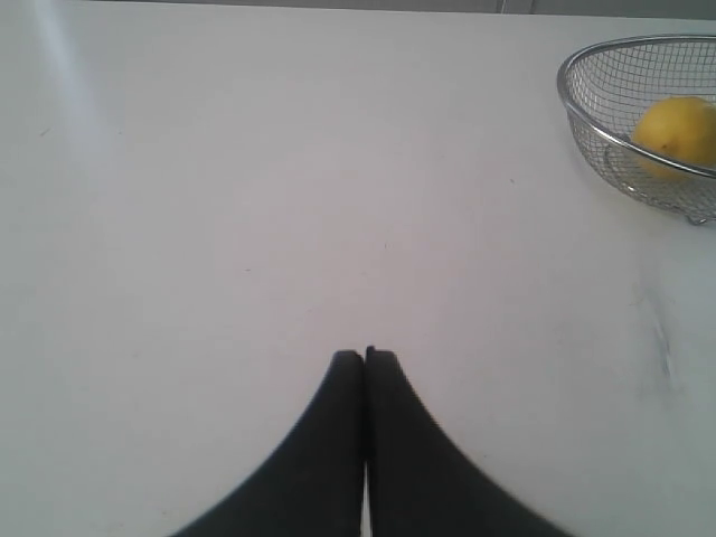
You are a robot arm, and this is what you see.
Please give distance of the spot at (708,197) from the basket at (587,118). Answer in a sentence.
It comes to 0.094 meters.
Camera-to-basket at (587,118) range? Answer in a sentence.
It's roughly 0.357 meters from the lens.
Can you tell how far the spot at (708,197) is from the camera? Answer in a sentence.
The camera is 0.361 meters from the spot at (708,197).
